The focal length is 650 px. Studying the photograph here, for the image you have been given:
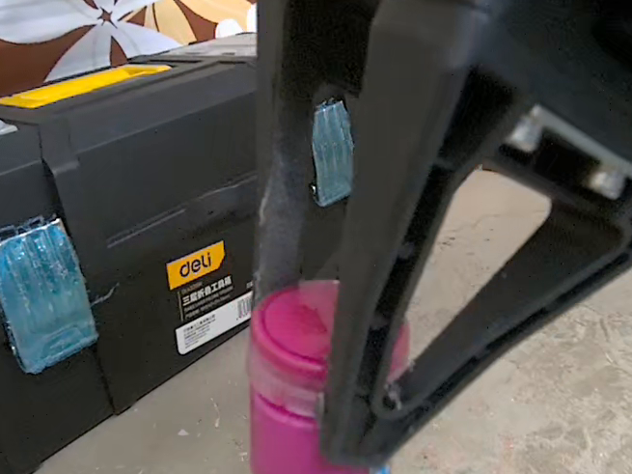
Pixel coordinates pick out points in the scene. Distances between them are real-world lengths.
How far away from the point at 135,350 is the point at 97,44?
12.46 inches

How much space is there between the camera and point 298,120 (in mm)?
135

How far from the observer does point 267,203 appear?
0.14 metres

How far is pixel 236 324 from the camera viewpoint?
19.46 inches

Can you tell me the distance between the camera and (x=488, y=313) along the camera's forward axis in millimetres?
123

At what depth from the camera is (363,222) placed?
101 millimetres

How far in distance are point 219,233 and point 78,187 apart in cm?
11.1

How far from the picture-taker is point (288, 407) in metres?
0.13

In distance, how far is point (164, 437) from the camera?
410mm

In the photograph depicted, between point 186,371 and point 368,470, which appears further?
point 186,371

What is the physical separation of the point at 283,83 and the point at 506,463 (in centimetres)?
28.9

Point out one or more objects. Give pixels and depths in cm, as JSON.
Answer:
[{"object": "toolbox", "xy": [44, 253], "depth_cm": 35.8}, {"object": "lid", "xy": [292, 320], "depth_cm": 13.2}, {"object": "pink jar", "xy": [288, 435], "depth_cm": 12.8}]

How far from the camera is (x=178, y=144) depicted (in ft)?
1.40

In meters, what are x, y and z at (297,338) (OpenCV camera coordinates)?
(-0.004, 0.019, 0.127)

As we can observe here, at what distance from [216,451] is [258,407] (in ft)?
0.91

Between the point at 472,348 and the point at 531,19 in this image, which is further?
the point at 472,348

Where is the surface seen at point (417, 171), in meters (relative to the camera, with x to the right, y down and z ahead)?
(0.014, -0.008, 0.090)

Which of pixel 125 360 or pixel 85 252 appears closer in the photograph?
pixel 85 252
